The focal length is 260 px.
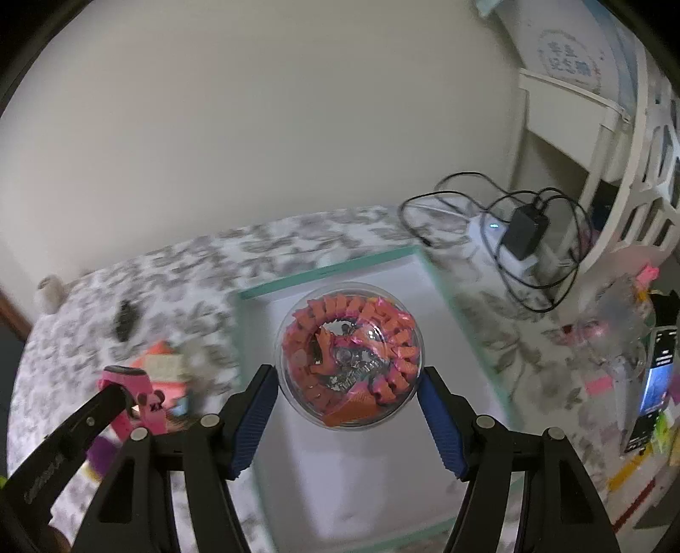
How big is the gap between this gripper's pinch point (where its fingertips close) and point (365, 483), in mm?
133

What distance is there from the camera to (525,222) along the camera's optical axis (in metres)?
0.251

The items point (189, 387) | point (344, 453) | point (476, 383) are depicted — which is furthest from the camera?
point (189, 387)

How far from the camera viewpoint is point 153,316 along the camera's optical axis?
12.69 inches

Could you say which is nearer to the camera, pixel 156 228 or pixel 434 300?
pixel 434 300

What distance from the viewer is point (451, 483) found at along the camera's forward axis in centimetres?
17.3

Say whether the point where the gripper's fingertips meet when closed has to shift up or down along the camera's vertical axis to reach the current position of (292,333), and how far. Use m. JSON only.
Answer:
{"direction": "up", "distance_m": 0.021}

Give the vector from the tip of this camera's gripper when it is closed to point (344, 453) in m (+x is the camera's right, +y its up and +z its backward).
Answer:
(-0.001, -0.099, -0.073)

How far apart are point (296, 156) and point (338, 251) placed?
0.604 ft

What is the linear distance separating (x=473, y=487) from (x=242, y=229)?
462 millimetres

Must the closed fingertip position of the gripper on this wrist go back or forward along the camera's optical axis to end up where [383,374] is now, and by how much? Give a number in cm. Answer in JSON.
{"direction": "back", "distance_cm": 2.3}

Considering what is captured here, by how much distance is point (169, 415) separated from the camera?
0.216m

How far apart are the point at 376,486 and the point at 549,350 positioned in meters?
0.244

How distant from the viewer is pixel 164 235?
43.4 centimetres

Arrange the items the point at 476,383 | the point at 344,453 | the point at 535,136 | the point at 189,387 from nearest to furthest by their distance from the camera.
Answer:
1. the point at 344,453
2. the point at 476,383
3. the point at 189,387
4. the point at 535,136

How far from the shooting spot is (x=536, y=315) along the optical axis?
0.875 ft

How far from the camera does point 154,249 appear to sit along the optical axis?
1.468 feet

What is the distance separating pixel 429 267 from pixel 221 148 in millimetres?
369

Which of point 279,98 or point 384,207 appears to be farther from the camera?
point 384,207

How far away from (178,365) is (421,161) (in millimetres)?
474

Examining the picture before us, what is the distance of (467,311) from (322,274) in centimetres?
17.7

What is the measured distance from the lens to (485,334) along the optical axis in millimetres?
262

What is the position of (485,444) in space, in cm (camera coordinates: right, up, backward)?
(4.2, -4.3, -6.1)

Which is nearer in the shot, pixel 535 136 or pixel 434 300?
pixel 434 300

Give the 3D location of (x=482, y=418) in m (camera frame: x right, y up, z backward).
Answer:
(0.045, -0.039, -0.072)

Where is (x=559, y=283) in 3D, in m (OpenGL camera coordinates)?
(0.287, 0.021, -0.262)

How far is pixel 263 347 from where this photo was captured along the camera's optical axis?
0.276 m
